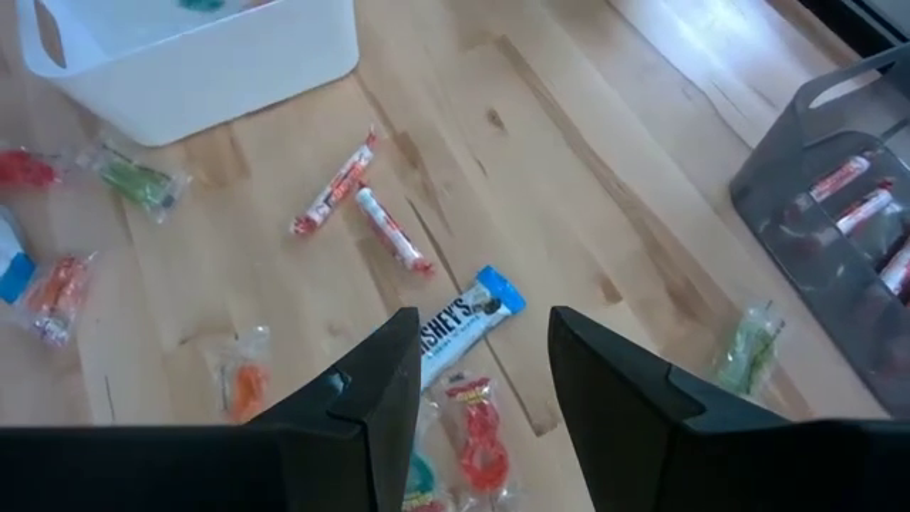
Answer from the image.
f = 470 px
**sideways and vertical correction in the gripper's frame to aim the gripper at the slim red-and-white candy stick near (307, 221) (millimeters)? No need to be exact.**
Left: 104 millimeters, down: 31 millimeters.

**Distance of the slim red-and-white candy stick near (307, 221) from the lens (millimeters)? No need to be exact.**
About 299 millimeters.

